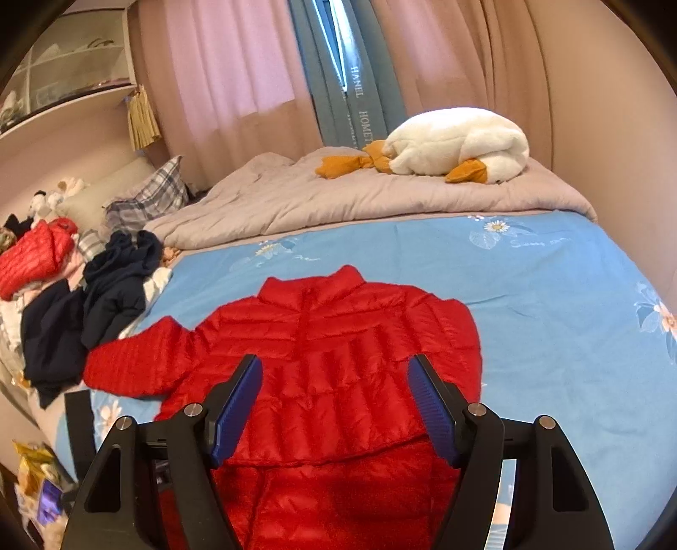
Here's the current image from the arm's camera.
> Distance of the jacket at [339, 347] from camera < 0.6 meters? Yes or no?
yes
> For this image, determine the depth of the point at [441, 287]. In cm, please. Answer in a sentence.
The z-distance from the camera to the point at [441, 287] is 41.1 centimeters.
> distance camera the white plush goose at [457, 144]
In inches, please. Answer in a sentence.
The white plush goose at [457, 144] sits 23.5 inches from the camera.
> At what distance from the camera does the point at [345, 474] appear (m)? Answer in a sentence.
The camera is separated from the point at [345, 474] by 0.200 meters.
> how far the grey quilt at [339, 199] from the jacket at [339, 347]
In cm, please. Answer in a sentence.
The vector from the grey quilt at [339, 199] to the jacket at [339, 347] has a length of 49.1 centimeters.
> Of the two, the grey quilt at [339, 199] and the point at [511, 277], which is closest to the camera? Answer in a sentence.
The grey quilt at [339, 199] and the point at [511, 277] differ in depth, and the closer of them is the point at [511, 277].
